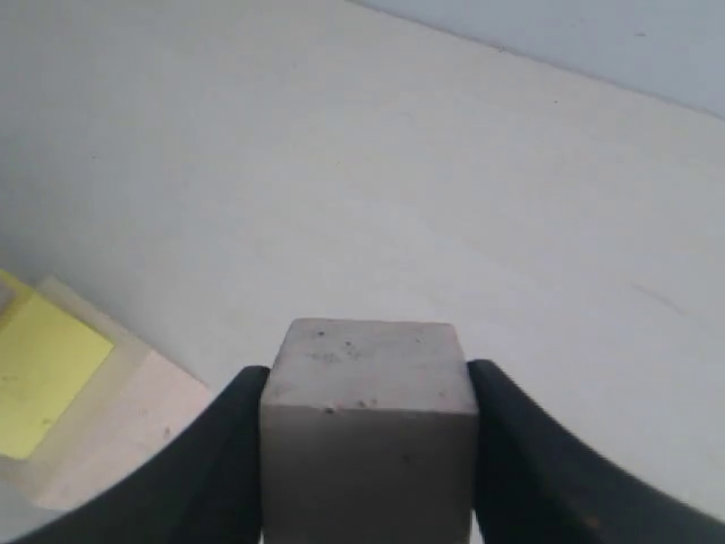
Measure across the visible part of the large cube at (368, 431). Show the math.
Real span ≈ 3.6 cm
Edges: (261, 431), (476, 431)
Span in the image = 476 − 261 = 215 px
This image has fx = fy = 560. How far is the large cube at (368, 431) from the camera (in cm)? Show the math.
Depth = focal length × real span / span in the image = 560 × 3.6 / 215 = 9.4 cm
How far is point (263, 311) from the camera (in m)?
0.357
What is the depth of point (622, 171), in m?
0.365
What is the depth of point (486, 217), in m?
0.364
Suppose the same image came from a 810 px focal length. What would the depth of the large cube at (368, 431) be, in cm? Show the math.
Depth = focal length × real span / span in the image = 810 × 3.6 / 215 = 13.6 cm
